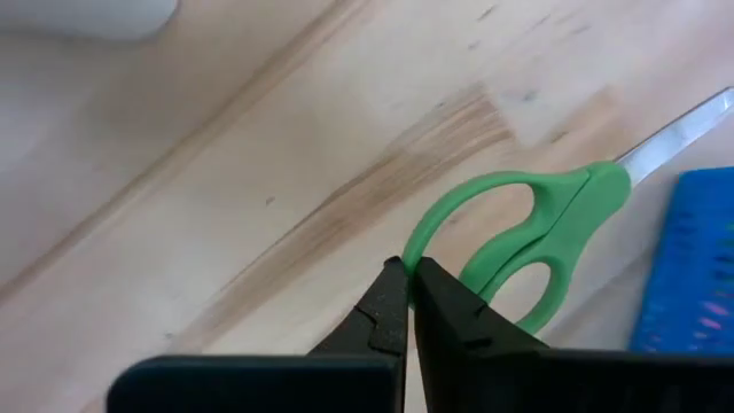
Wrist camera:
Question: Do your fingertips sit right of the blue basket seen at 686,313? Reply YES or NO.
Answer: NO.

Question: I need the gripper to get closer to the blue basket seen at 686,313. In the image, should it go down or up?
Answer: Down.

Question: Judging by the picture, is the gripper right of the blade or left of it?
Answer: Left.

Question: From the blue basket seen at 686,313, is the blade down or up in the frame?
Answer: Up.

